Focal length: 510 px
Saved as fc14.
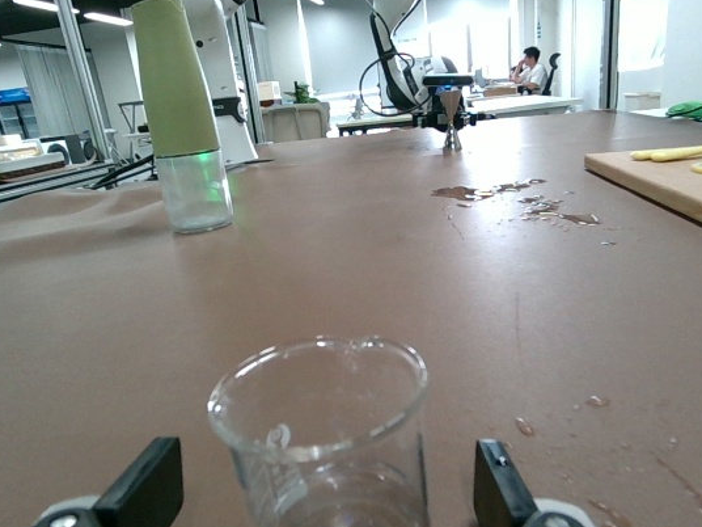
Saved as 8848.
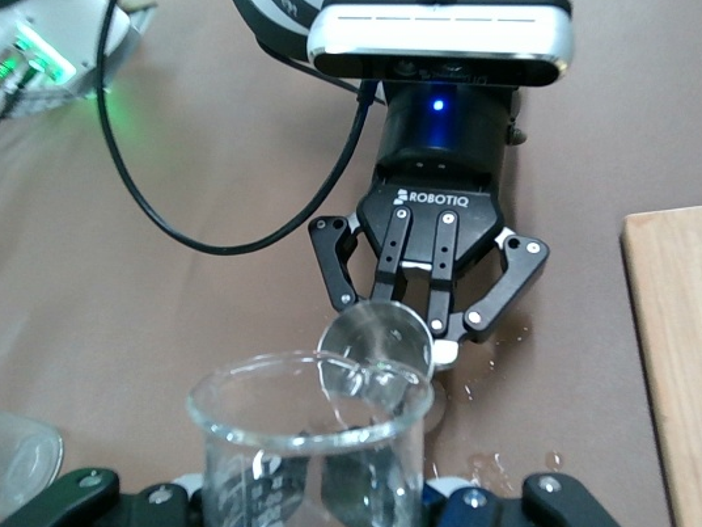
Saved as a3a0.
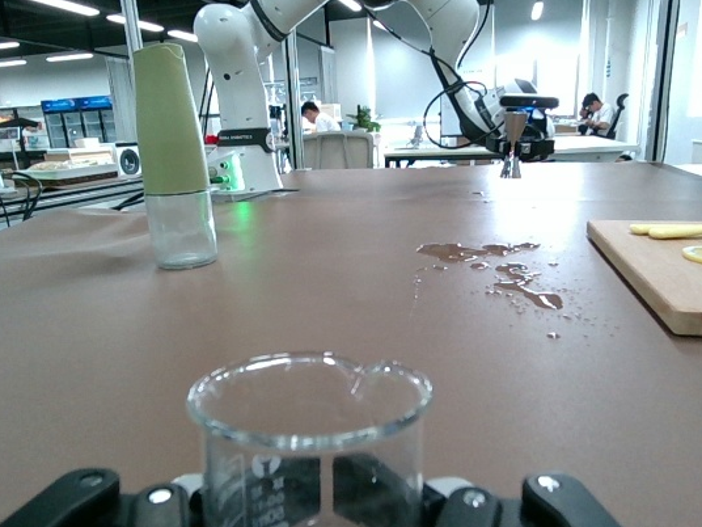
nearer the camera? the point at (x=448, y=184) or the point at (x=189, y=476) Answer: point at (x=189, y=476)
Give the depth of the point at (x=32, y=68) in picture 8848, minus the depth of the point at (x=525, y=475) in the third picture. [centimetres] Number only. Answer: 51.1
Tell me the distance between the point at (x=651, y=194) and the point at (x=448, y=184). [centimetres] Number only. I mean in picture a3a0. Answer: 44.5
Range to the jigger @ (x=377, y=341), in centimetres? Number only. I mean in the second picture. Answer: 21.0
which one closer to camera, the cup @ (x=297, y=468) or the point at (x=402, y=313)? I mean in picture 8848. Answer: cup @ (x=297, y=468)
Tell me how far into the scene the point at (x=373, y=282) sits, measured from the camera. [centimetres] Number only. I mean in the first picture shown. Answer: 33.9
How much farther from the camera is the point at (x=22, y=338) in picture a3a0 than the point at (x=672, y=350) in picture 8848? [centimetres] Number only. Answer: 12.1
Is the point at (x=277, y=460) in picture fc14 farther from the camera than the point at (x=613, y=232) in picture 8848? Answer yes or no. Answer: no
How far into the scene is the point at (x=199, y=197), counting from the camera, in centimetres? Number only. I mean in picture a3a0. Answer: 56.7
